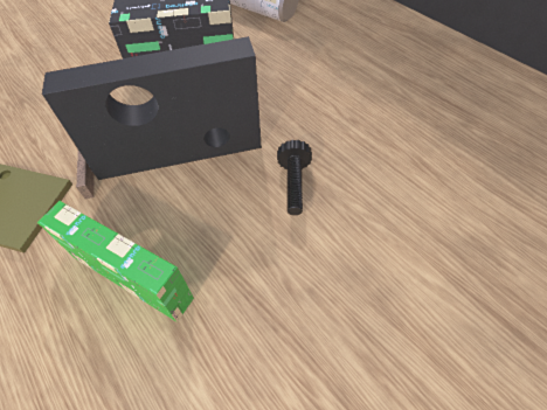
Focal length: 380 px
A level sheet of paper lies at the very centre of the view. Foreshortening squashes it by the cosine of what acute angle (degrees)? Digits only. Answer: 34
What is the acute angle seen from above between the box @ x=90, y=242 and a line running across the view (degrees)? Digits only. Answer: 29
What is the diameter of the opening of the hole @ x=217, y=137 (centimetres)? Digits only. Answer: 2.9
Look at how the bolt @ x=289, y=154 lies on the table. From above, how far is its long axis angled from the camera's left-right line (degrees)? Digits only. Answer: 89
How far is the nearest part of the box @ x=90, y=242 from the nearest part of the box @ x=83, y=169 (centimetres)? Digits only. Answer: 5.3
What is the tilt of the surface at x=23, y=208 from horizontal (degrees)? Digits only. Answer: 0
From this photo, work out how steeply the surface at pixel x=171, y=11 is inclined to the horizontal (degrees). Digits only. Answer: 2
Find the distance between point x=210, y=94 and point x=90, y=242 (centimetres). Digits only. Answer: 17.9
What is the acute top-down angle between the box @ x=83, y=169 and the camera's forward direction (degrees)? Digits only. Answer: 13
